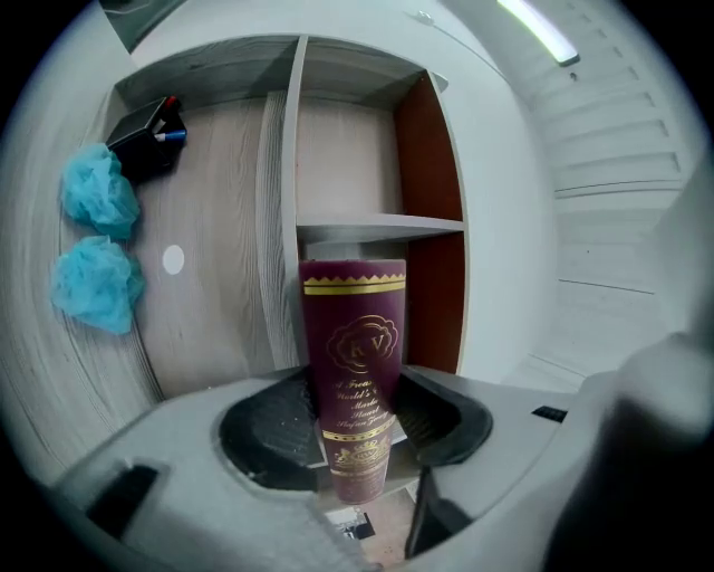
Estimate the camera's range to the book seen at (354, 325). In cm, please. 6.7 centimeters
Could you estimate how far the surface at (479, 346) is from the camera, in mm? 463 millimeters
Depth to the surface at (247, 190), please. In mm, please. 219 millimeters
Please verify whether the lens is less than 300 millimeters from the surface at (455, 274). yep
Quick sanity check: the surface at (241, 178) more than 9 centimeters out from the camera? yep
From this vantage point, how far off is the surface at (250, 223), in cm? 22.9 centimeters
